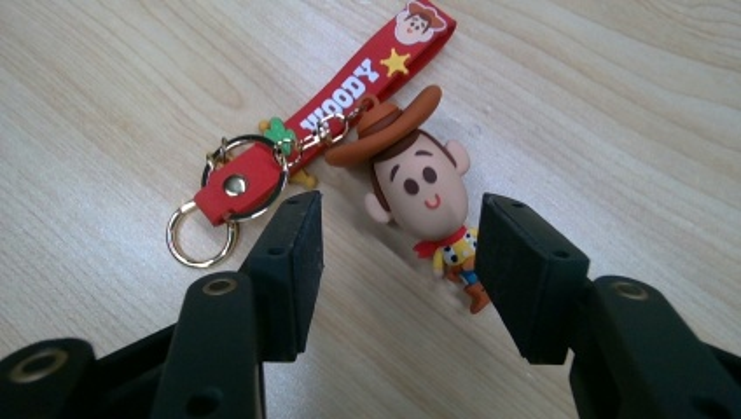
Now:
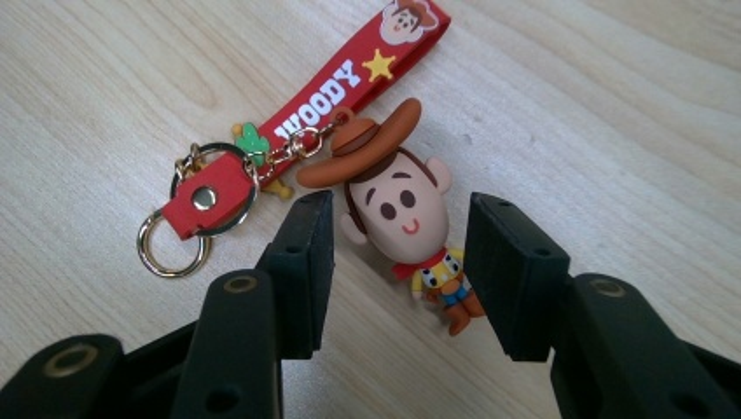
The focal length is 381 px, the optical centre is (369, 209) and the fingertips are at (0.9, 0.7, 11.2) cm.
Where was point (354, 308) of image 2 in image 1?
[381, 292]
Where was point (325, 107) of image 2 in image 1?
[347, 101]
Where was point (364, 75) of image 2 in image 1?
[382, 71]
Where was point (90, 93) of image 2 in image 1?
[123, 98]
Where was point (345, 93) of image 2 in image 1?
[365, 88]
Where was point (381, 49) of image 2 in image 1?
[397, 48]
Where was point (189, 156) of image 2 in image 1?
[220, 148]
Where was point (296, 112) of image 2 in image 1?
[320, 106]
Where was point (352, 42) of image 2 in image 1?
[369, 43]
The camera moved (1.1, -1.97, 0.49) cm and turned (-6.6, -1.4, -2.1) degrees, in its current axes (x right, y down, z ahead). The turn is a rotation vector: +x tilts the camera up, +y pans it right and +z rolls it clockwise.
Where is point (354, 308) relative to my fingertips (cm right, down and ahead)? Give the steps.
In image 1: (381, 292)
Lens distortion: small
Without the rotation = (381, 292) rotated by (6.6, 1.4, 2.1) degrees = (388, 248)
Parallax in y = 248 − 308 = -60 px
Pixels from centre = 248 − 209 = 39 px
Depth = (focal length × move down − pixels from centre × move ahead) ÷ parallax = (381 × (-1.97) − 39 × 0.49) ÷ (-60) = (-750.57 − 19.11) ÷ (-60) = -769.68 ÷ (-60) = 12.8 cm
Right of the camera = (x − centre x) × depth ÷ focal length = (354 − 369) × 12.8 ÷ 381 = -0.5 cm
Down from the camera = (y − centre y) × depth ÷ focal length = (308 − 209) × 12.8 ÷ 381 = 3.3 cm
Offset = (right, down, depth) − fingertips = (-0.5, 3.3, 12.8) − (0.9, 0.7, 11.2) = (-1.4, 2.6, 1.6) cm
Would the fingertips close on that exact spot? no
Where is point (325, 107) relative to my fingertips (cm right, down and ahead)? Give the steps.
In image 1: (347, 101)
Lens distortion: small
Without the rotation = (347, 101) rotated by (6.6, 1.4, 2.1) degrees = (361, 51)
Parallax in y = 51 − 107 = -56 px
Pixels from centre = 51 − 209 = -158 px
Depth = (focal length × move down − pixels from centre × move ahead) ÷ parallax = (381 × (-1.97) − (-158) × 0.49) ÷ (-56) = (-750.57 − (-77.42)) ÷ (-56) = -673.15 ÷ (-56) = 12.0 cm
Right of the camera = (x − centre x) × depth ÷ focal length = (325 − 369) × 12.0 ÷ 381 = -1.4 cm
Down from the camera = (y − centre y) × depth ÷ focal length = (107 − 209) × 12.0 ÷ 381 = -3.2 cm
Offset = (right, down, depth) − fingertips = (-1.4, -3.2, 12.0) − (0.9, 0.7, 11.2) = (-2.3, -3.9, 0.8) cm
Would the fingertips close on that exact spot? no
